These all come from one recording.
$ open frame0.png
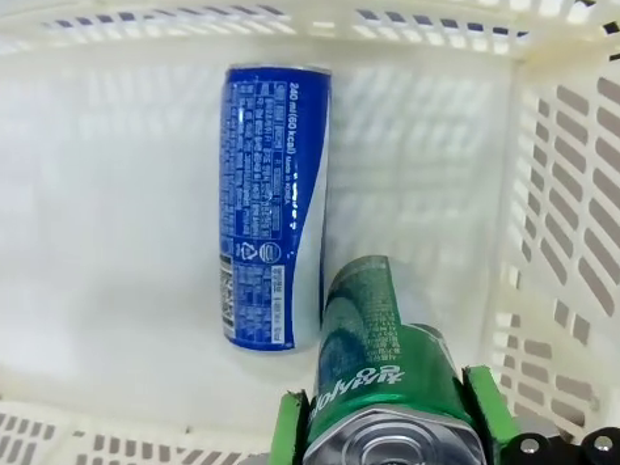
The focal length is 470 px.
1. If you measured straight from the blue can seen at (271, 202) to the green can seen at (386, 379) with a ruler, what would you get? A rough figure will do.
About 0.11 m
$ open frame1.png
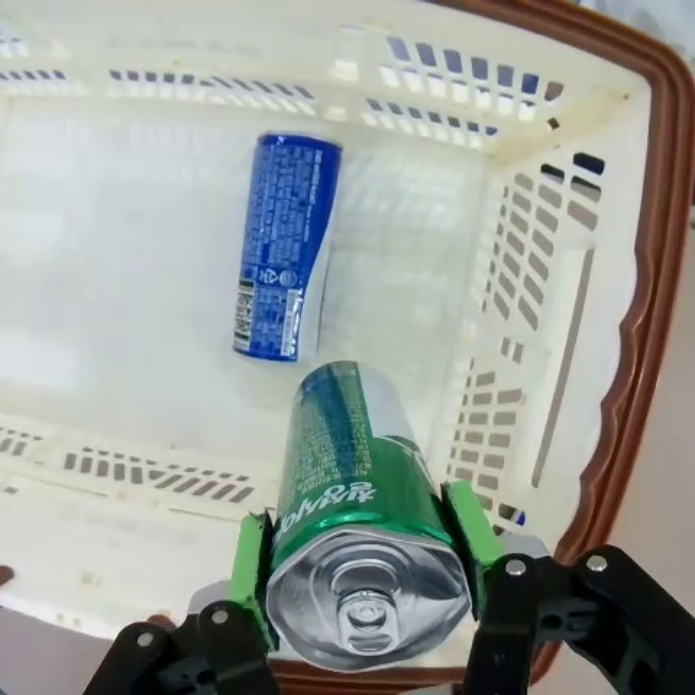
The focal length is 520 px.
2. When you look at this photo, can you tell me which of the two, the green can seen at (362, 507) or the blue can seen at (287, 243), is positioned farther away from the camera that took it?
The blue can
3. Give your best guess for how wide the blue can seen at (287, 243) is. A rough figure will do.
About 0.04 m
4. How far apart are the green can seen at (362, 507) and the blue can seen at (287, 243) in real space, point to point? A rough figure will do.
About 0.20 m
